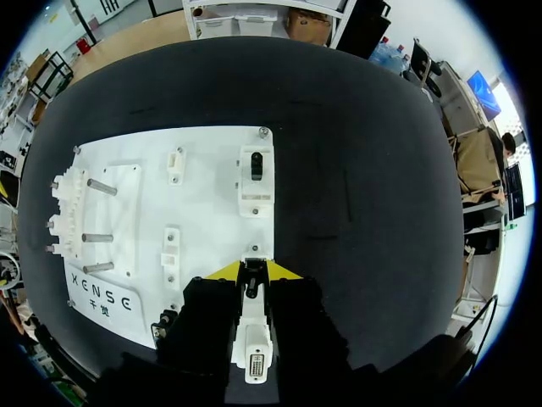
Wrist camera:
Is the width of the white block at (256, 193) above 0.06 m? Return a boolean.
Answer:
false
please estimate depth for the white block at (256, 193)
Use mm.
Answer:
141 mm
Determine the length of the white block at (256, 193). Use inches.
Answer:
2.5 in
